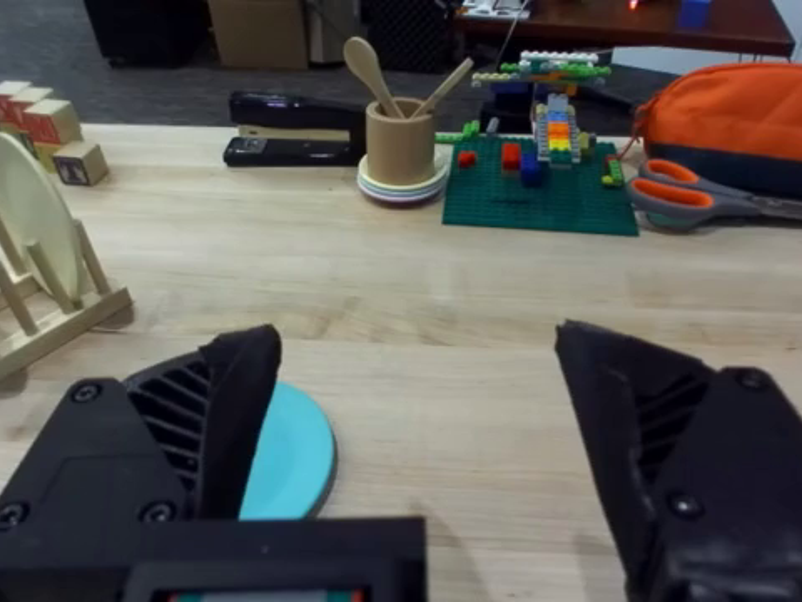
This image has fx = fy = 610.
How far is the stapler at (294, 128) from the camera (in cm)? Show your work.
Real size: about 6.2 cm
Opposite edges: (294, 96), (294, 164)
Size in the image = 164 - 96 = 68 px
Distance = focal length * real size / size in the image = 610 * 6.2 / 68 = 55.6 cm
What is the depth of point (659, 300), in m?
0.43
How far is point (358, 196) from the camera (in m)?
0.54
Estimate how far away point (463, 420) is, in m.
0.35
